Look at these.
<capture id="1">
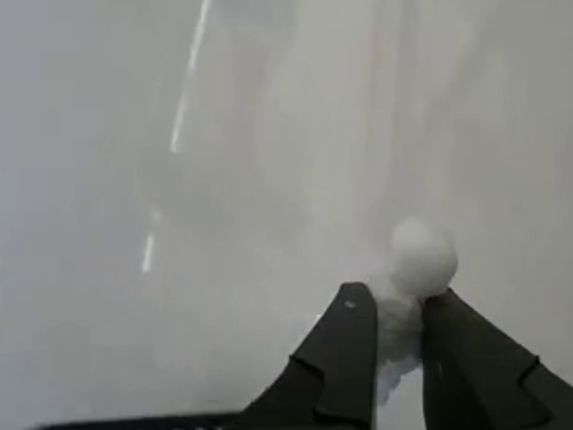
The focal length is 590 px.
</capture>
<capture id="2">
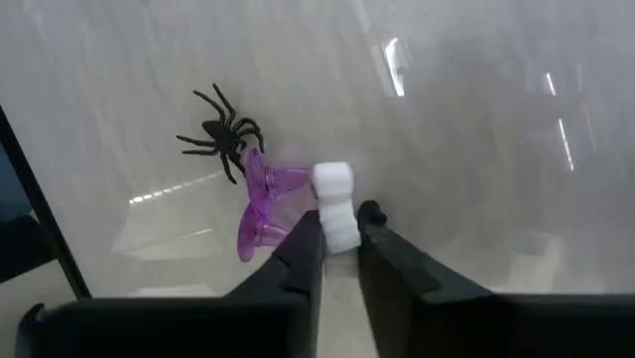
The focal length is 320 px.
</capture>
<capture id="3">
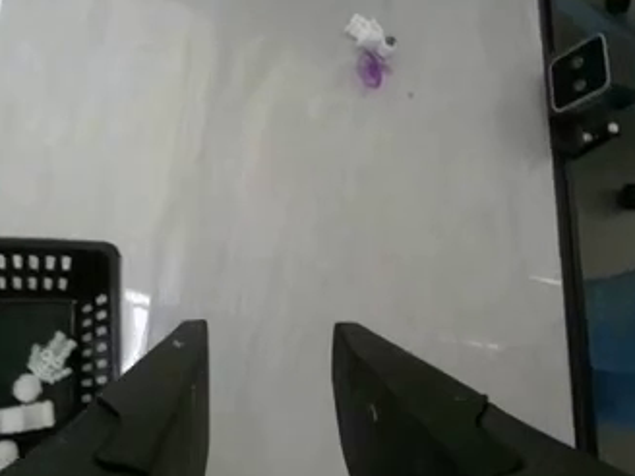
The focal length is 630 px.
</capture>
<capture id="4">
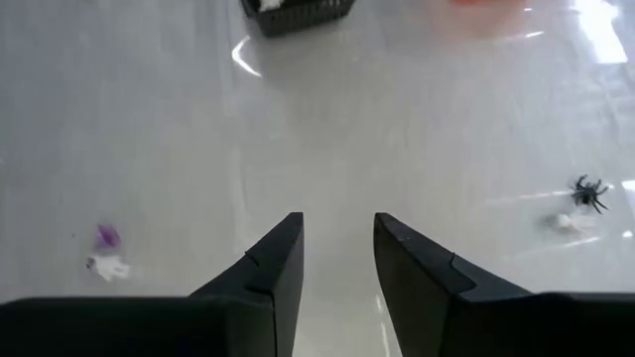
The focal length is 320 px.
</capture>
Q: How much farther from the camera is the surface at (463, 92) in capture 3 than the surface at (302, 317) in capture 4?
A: 7.2 in.
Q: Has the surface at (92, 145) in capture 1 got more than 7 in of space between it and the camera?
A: Yes.
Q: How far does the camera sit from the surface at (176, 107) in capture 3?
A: 13.7 in.
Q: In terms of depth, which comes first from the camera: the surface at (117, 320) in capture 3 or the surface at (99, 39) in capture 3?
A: The surface at (117, 320) in capture 3.
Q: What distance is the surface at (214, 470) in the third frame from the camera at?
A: 12.1 in.
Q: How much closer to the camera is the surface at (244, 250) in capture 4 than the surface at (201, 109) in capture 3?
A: 3.3 in.
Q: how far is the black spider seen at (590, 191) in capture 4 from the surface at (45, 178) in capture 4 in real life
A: 19.2 in.
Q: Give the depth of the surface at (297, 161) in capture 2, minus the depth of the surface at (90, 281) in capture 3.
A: -7.3 in.
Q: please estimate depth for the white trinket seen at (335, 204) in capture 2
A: 3.5 in.
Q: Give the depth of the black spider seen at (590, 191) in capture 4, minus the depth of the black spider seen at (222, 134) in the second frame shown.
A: 7.7 in.
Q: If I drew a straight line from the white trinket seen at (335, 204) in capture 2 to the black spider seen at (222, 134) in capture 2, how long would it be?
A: 1.5 in.
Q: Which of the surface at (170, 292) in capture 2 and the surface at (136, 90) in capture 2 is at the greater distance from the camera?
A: The surface at (170, 292) in capture 2.
